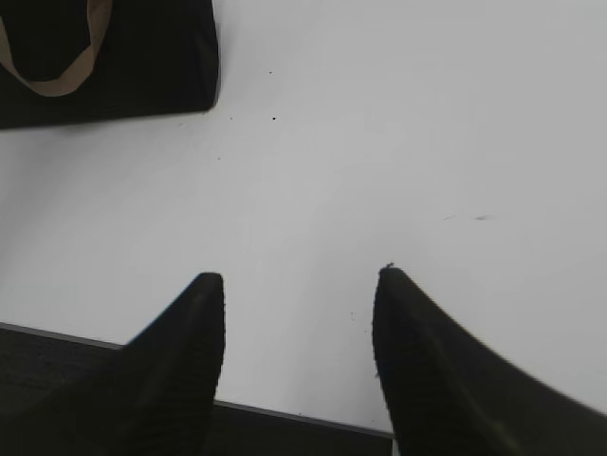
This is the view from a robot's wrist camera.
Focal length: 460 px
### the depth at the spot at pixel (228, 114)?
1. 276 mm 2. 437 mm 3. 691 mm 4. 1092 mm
2

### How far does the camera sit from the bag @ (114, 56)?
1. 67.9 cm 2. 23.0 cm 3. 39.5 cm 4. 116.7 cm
3

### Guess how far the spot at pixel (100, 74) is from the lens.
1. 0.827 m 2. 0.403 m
2

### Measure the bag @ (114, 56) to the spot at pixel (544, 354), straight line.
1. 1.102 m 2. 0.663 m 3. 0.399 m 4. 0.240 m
3

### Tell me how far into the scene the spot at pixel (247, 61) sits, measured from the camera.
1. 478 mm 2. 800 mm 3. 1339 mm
1

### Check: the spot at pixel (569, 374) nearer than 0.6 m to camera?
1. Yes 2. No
1

